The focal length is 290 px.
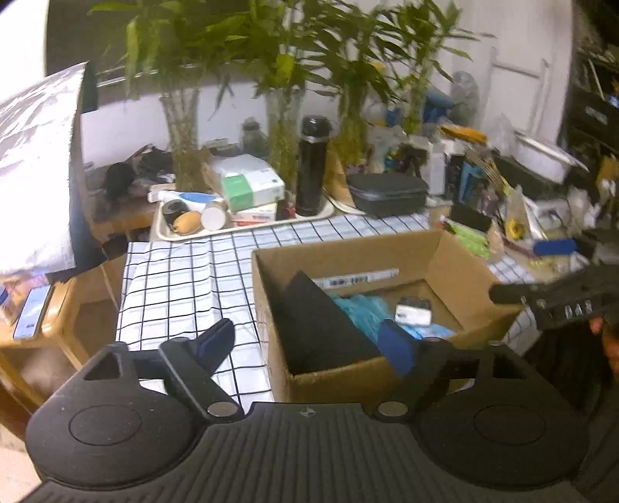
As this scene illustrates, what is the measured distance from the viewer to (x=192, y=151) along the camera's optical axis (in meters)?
0.666

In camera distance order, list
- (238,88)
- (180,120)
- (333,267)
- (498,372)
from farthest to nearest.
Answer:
1. (238,88)
2. (180,120)
3. (333,267)
4. (498,372)

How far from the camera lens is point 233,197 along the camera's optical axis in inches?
23.90

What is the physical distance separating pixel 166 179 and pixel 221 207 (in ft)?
1.264

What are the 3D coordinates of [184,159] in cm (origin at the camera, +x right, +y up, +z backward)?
(-31.7, 25.3, -66.5)

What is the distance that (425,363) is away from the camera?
0.268 feet

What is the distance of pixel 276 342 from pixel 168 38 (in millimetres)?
673

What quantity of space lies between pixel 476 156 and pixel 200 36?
0.794 m

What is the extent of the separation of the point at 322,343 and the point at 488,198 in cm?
70.8

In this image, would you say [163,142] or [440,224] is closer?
[440,224]

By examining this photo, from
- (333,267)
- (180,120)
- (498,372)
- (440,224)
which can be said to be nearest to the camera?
(498,372)

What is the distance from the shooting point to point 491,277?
0.961ft

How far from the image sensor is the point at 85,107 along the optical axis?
0.571 m

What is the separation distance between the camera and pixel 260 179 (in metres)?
0.649

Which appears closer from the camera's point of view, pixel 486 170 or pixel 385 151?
pixel 486 170

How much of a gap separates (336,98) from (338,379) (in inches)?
50.22

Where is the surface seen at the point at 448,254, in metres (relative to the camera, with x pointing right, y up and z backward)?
(0.194, 0.005, -0.362)

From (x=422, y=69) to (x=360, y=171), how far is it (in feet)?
1.385

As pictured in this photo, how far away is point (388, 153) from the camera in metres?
0.837

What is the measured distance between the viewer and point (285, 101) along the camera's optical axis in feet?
2.101

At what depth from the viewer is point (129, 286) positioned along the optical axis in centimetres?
47.3

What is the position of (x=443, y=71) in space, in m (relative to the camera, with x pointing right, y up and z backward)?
(0.488, 0.663, -0.781)

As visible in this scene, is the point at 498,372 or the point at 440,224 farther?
the point at 440,224
